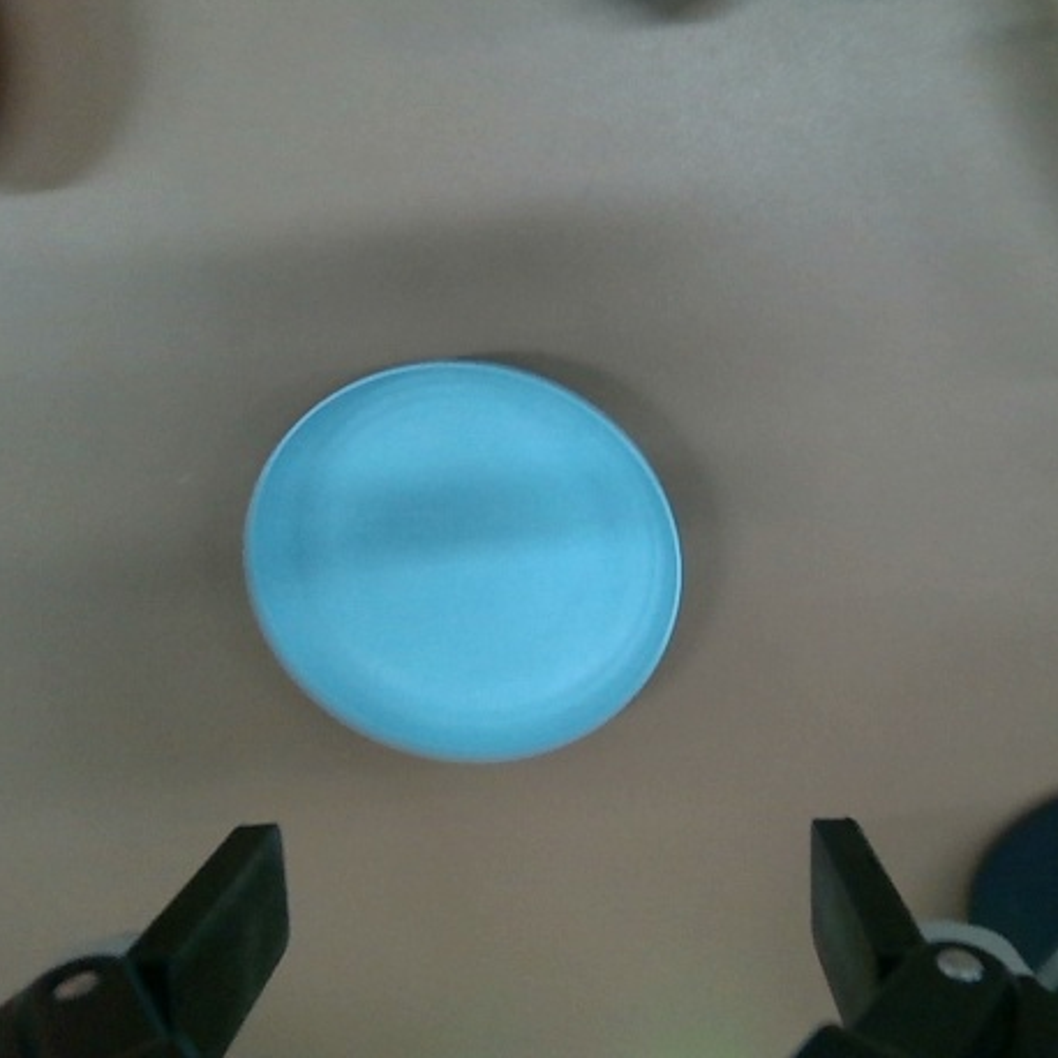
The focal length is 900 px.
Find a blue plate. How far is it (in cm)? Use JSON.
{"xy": [463, 555], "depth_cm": 42.6}
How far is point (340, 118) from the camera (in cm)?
36.2
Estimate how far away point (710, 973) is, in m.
0.52
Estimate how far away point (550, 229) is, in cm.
37.5
